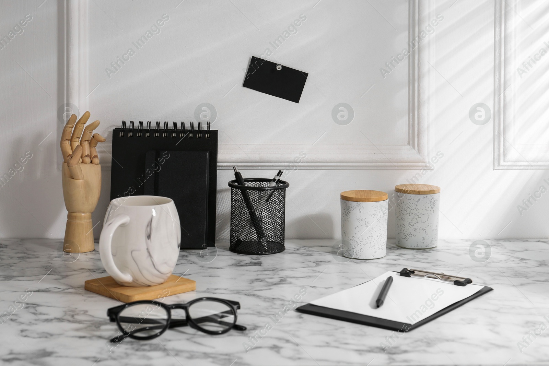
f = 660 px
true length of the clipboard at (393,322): 21.0 cm
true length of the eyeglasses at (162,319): 12.9 cm
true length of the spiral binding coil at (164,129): 14.1 cm
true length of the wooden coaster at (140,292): 12.8 cm
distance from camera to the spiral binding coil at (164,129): 102.9 cm
